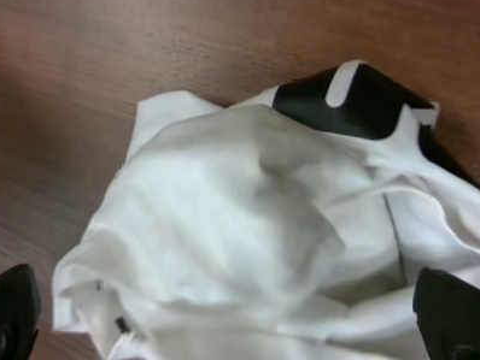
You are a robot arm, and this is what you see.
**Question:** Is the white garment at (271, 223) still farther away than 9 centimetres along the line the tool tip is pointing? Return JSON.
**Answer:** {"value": false}

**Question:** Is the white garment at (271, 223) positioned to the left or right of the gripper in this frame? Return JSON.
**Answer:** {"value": "right"}

